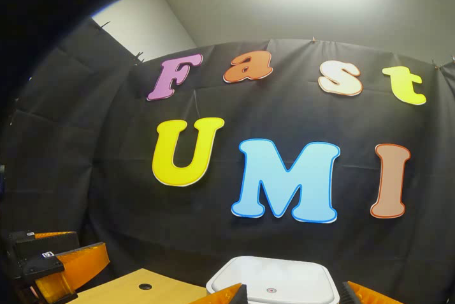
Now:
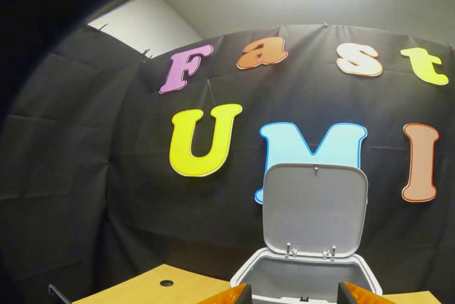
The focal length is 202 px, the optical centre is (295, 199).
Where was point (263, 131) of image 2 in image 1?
[242, 146]
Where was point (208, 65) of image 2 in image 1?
[196, 75]
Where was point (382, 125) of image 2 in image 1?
[355, 144]
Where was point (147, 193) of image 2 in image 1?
[129, 199]
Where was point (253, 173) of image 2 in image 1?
[231, 186]
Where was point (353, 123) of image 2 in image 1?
[328, 142]
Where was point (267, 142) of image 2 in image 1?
[246, 157]
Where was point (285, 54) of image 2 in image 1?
[270, 70]
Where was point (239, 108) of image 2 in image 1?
[221, 121]
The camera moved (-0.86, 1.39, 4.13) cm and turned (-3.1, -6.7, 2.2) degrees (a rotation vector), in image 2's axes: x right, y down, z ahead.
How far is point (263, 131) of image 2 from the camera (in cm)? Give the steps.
Match in image 1: (242, 146)
Lens distortion: too large to triangulate
Depth: about 61.3 cm
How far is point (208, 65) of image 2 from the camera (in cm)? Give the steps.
Match in image 1: (196, 75)
Lens distortion: too large to triangulate
Depth: about 64.0 cm
